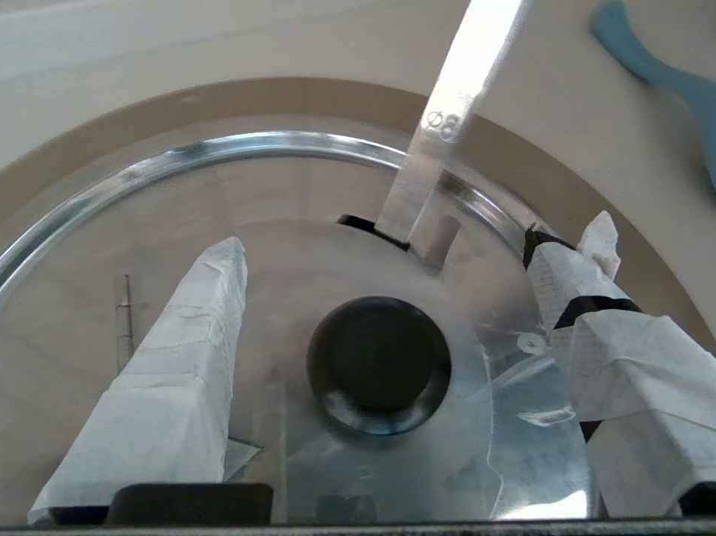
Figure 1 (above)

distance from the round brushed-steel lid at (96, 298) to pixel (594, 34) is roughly 11.2 inches
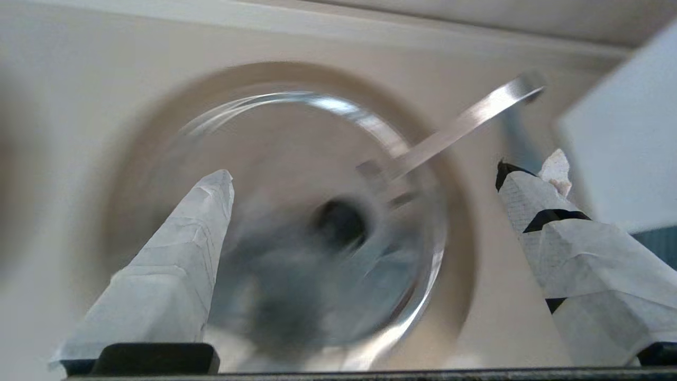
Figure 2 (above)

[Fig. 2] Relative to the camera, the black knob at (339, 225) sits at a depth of 11.3 inches.
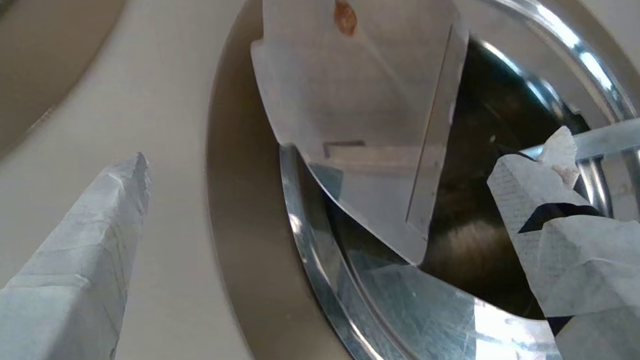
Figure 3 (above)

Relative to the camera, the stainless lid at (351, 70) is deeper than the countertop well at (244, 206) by 1.1 inches.
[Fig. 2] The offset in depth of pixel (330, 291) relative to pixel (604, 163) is -2.6 inches.
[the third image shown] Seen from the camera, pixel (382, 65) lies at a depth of 8.0 inches.
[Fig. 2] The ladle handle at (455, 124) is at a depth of 13.5 inches.
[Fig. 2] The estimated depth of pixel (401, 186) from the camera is 12.2 inches.
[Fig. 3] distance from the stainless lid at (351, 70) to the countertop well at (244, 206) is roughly 3.1 inches
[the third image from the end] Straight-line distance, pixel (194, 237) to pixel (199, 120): 2.3 inches.
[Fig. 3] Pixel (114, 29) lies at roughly 6.3 inches from the camera.
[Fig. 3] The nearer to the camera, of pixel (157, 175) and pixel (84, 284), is pixel (84, 284).
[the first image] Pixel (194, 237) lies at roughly 7.4 inches from the camera.
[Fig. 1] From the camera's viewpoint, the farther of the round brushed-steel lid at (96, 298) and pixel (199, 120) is pixel (199, 120).
